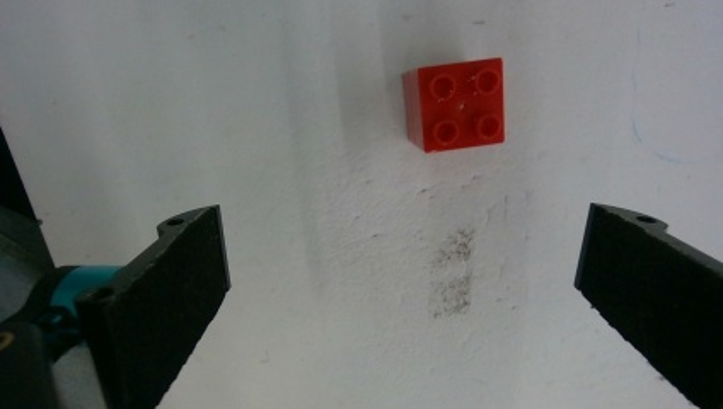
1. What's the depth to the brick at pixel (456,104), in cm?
I'd estimate 13.9 centimetres.
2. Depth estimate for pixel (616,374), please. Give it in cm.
About 22.9 centimetres from the camera.
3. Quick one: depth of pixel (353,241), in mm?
The camera is 194 millimetres from pixel (353,241).
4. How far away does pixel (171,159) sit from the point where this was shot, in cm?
The depth is 17.6 centimetres.
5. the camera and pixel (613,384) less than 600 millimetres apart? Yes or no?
yes
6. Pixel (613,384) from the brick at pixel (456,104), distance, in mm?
It comes to 215 millimetres.
